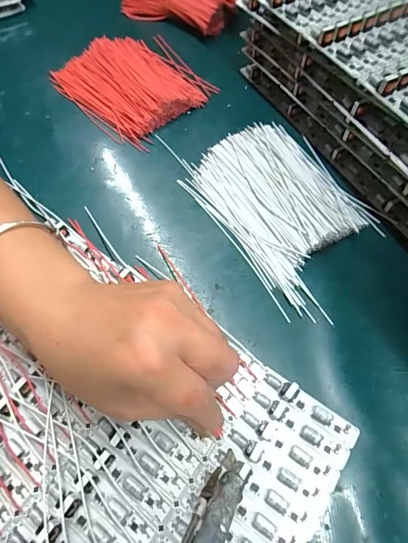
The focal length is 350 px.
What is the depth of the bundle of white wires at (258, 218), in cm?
32.1
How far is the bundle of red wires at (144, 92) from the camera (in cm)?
40.1
